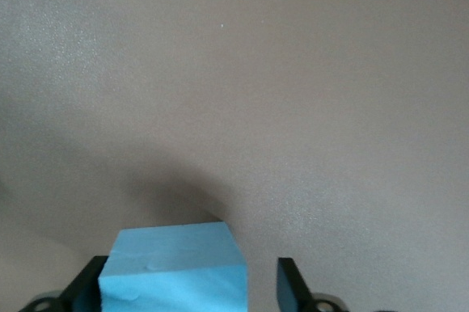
**Question:** How far do the arm's fingertips sit from the light blue block at 173,281? Give it in millimeters. Roughly is fine.
**Answer:** ~40 mm

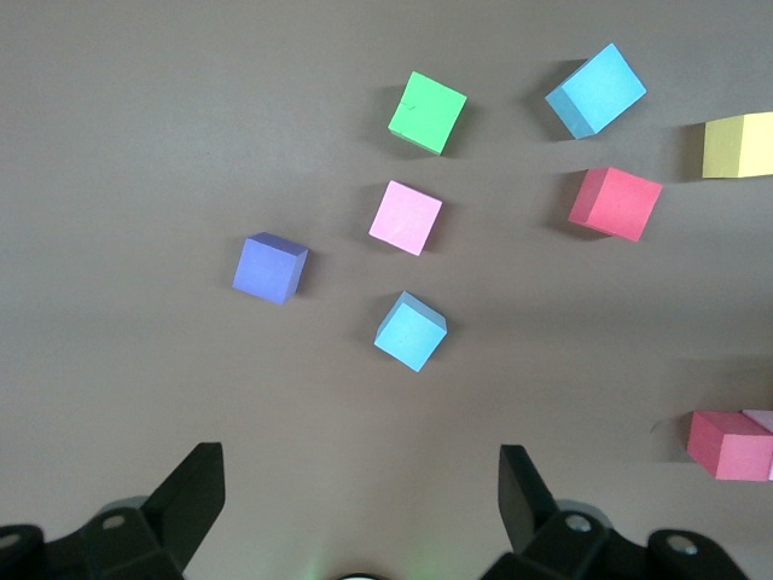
**Question:** How far do the arm's fingertips sit from the green cube at 428,111? Give it in millimeters. Roughly is fine.
**Answer:** ~395 mm

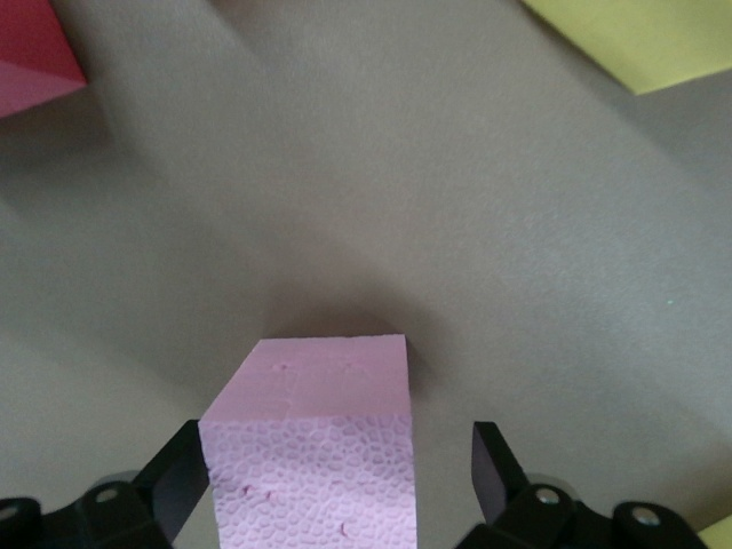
**Question:** How far do the arm's fingertips sit from the red block at 39,69? Give it in millimeters. Roughly is fine.
**Answer:** ~163 mm

